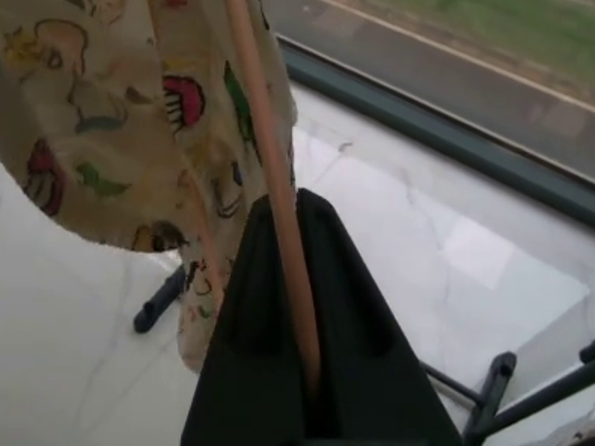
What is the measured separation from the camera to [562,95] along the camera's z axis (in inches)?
49.35

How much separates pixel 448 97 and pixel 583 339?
2.343 feet

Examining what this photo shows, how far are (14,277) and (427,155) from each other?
1185 mm

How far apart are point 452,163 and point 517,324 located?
1.587 feet

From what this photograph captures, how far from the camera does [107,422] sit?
101.9 centimetres

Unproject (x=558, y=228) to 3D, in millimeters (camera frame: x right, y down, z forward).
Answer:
(683, 14, 1353)

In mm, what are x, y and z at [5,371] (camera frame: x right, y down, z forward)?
(-672, 343, 1058)

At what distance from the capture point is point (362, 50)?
1.495m

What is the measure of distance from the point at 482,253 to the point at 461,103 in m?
0.438

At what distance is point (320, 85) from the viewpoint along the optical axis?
156.3 cm

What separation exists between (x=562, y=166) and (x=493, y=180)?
17.2 cm

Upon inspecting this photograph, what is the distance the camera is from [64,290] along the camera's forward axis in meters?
1.179

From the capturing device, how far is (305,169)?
141.6cm

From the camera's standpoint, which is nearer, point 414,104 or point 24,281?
point 24,281

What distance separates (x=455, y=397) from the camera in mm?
1100

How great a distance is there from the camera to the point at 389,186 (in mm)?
1397

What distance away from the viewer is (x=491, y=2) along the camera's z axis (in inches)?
46.93

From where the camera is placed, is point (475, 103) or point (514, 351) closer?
point (514, 351)

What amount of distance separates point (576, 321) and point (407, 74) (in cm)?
78.8

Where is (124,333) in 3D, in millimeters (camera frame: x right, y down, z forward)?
(-412, 265, 1129)
